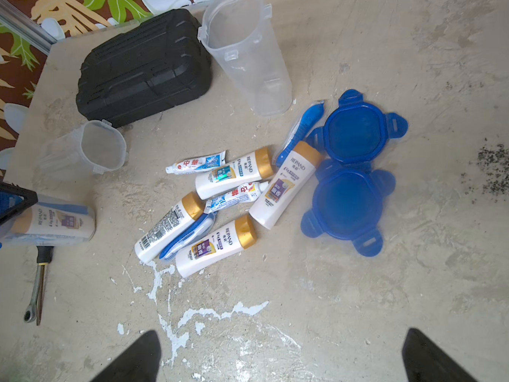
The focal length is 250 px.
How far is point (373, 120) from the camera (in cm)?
34.0
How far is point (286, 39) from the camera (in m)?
0.429
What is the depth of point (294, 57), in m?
0.415
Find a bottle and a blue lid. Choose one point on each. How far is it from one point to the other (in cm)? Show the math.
Bottle: pixel (297, 169), depth ≈ 33.8 cm
Blue lid: pixel (357, 130), depth ≈ 34.5 cm
Gap across the image ≈ 9.6 cm
Depth gap = 34.5 − 33.8 = 0.7 cm
Distance = √(gap across the image² + depth gap²) = √(9.6² + 0.7²) = 9.6 cm
